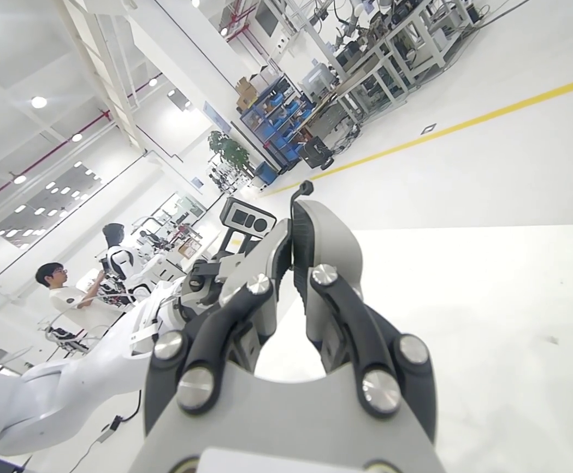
- the point at (108, 75) vs the point at (486, 89) depth delta: 2.7 meters
- the point at (378, 290) vs the point at (193, 380) depth delta: 0.5 meters
- the point at (261, 158) vs the point at (452, 308) depth delta: 4.6 meters
- the point at (384, 175) range from camera: 2.2 meters
- the point at (193, 380) to the point at (486, 89) straight line: 2.8 meters
